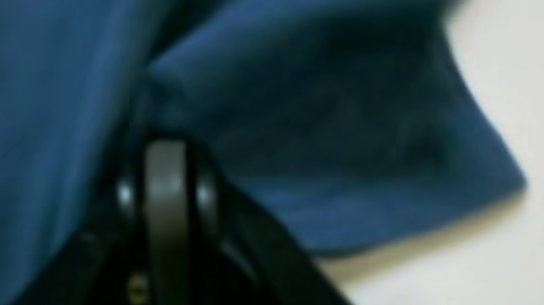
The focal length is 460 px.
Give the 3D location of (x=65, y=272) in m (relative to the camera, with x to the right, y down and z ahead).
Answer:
(-0.034, 0.020, 0.070)

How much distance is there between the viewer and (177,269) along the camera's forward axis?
0.295 feet

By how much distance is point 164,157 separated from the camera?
92mm

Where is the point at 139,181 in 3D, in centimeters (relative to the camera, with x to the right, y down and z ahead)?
(-2.7, 0.6, 9.1)

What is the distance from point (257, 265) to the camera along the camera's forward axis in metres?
0.08

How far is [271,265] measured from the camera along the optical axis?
0.08m

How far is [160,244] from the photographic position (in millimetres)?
88

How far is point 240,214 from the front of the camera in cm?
8.9

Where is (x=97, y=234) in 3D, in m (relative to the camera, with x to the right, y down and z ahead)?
(-0.033, 0.015, 0.081)

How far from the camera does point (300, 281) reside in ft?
0.24

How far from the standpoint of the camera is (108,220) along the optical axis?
3.37 inches

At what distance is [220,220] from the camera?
89 millimetres
